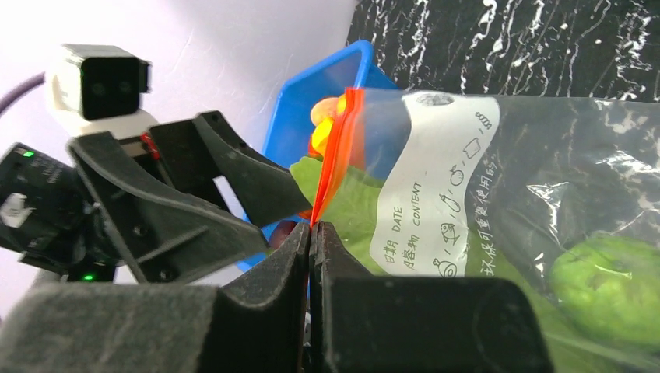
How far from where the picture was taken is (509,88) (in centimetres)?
41.4

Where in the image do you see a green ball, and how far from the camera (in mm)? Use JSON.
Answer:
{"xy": [615, 280], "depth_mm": 227}

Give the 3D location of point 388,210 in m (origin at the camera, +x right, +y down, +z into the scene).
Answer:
(0.030, 0.011, 0.175)

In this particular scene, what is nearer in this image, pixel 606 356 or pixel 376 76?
pixel 606 356

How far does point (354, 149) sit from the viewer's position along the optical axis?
6.79 inches

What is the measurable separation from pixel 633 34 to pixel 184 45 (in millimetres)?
679

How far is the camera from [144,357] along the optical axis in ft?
0.098

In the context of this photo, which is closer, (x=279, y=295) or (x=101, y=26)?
(x=279, y=295)

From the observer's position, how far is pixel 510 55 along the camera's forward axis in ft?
1.400

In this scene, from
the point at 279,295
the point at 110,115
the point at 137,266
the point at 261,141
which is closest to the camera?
the point at 279,295

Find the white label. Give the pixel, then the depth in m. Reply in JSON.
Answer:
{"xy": [432, 186], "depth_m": 0.184}

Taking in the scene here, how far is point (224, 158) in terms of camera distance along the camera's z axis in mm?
248

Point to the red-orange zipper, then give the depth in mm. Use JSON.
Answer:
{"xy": [337, 148], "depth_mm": 166}

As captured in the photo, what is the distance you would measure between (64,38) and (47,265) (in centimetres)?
49.3

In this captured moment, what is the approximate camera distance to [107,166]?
0.179m

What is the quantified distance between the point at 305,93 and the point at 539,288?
549mm

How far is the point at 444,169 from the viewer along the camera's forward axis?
0.186 metres

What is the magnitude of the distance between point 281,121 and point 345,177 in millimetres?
569

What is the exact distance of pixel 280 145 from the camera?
2.319ft

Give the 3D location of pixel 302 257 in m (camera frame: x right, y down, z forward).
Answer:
(-0.010, 0.023, 0.115)
